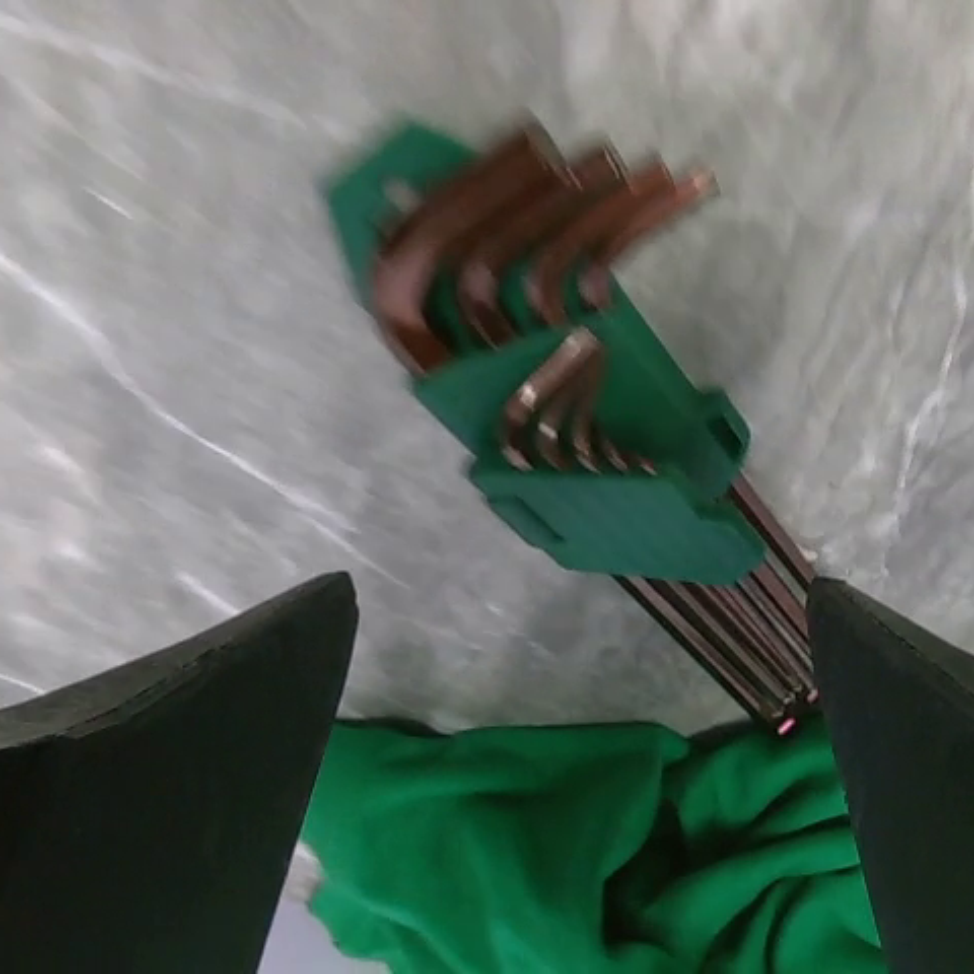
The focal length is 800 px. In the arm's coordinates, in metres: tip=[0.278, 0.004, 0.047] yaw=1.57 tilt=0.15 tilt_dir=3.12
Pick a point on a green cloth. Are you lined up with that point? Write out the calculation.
Green cloth: pixel (550, 855)
Where the gripper would land: (578, 544)
Gap right in the picture ≈ -0.010 m
Gap up in the picture ≈ -0.107 m
Picture right, in the arm's axes = (cos(yaw), sin(yaw)) = (cos(1.57), sin(1.57)) = (0.001, 1.000)
Picture up, in the arm's axes = (-sin(yaw), cos(yaw)) = (-1.000, 0.001)
Move = gap right × picture right + gap up × picture up = -0.010 × (0.001, 1.000) + (-0.107) × (-1.000, 0.001) = (0.107, -0.010) m
New position = tip + move = (0.278, 0.004) + (0.107, -0.010) = (0.385, -0.006) m
Distance to move = √(0.107² + (-0.010)²) = 0.107 m
Lined up (within 0.02 m)? 0.107 ≥ 0.02, so no
